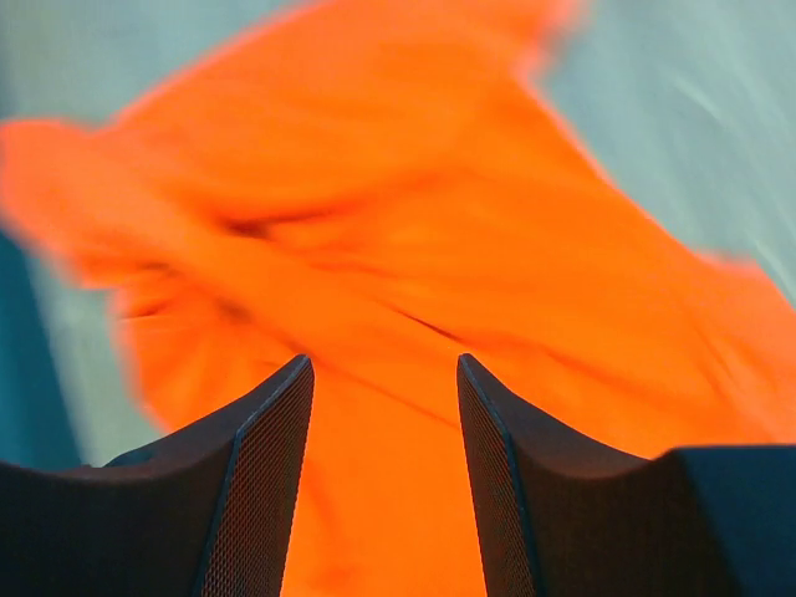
Find the distance between the fabric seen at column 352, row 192 and the camera. Give it in centimeters.
=> The depth of the fabric is 32 cm.
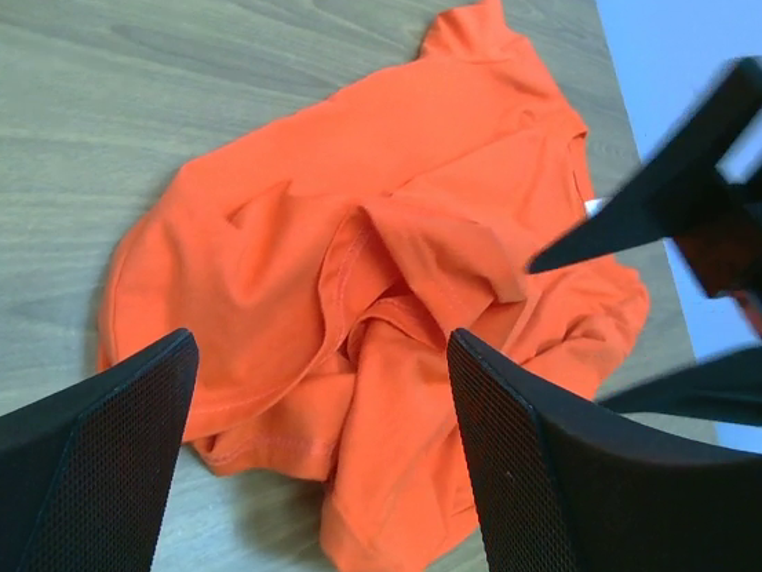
Find the distance between the fabric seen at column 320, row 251 and the camera. Give it in centimeters.
=> The depth of the fabric is 29 cm.
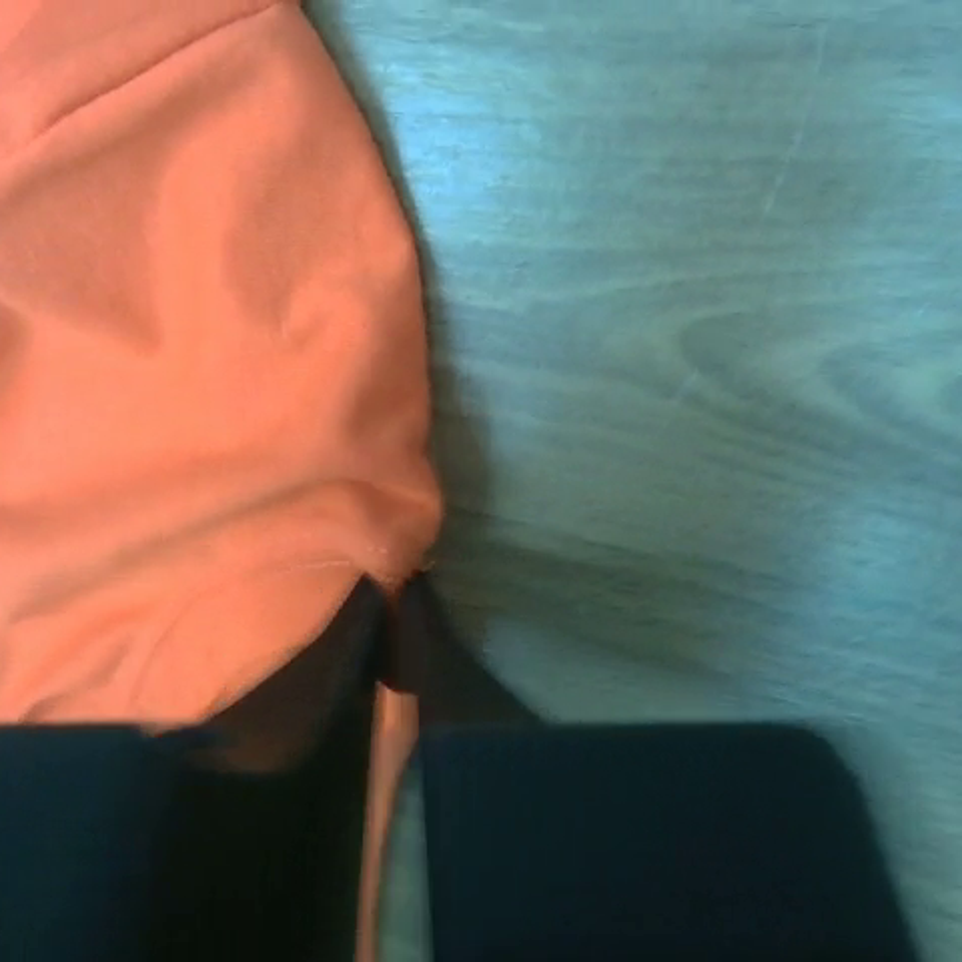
Find the distance between the fabric seen at column 105, row 355 and the camera. Give it in centimeters.
=> The depth of the fabric seen at column 105, row 355 is 17 cm.
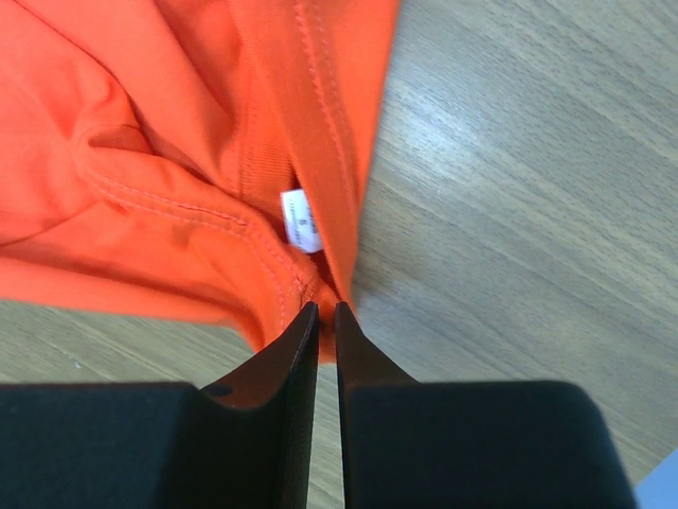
Find the distance between the fabric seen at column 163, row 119 and the camera. Give it in centimeters.
=> The depth of the fabric is 16 cm.
